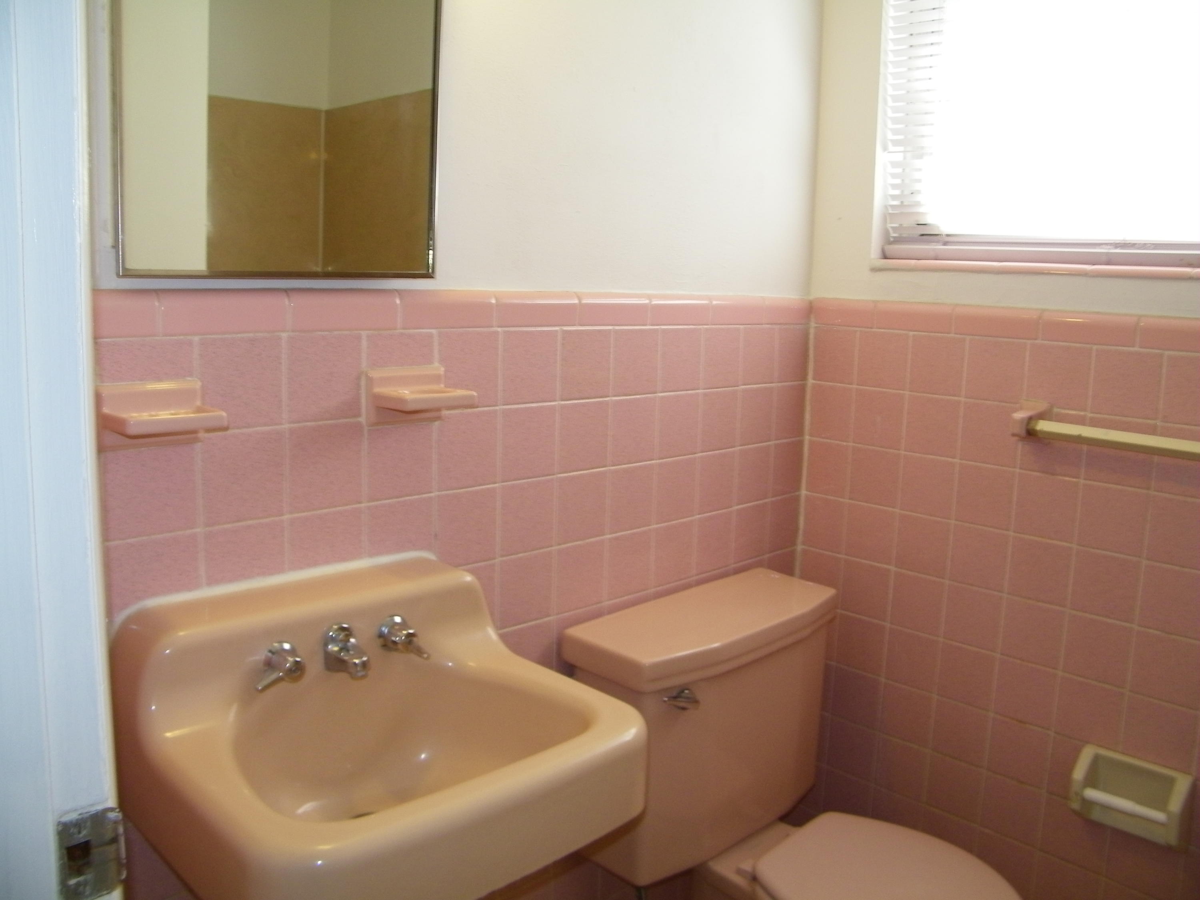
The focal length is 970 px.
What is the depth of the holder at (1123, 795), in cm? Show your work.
Opposite edges: (1072, 777), (1185, 812)
Real span ≈ 19.2 cm
Span in pixels = √((1185 − 1072)² + (812 − 777)²) = 118 px
Depth = focal length × real span ÷ span in pixels = 970 × 19.2 ÷ 118 = 157.8 cm
